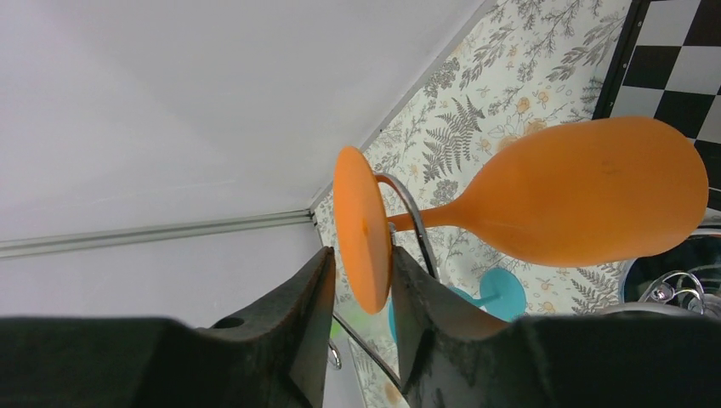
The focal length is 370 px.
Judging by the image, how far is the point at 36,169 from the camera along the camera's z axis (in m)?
0.549

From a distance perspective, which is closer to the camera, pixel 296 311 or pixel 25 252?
pixel 296 311

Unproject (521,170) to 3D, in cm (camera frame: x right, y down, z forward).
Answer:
(7.0, -1.7, 16.2)

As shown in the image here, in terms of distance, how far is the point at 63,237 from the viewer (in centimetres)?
76.3

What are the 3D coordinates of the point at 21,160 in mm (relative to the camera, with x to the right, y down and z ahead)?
(-489, -69, 520)

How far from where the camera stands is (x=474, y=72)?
51.3 cm

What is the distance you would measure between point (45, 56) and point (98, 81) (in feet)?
0.171

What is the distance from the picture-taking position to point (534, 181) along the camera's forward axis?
157mm

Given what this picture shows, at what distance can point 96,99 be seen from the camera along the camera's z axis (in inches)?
18.10

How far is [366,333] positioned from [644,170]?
0.747 meters

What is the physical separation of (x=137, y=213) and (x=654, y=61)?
874 millimetres

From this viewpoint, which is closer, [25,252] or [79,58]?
[79,58]

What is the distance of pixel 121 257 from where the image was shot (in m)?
0.826

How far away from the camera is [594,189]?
14.8 cm

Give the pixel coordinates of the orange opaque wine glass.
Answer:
(587,191)

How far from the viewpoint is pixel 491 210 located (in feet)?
0.545

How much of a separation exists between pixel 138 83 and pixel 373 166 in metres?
0.422
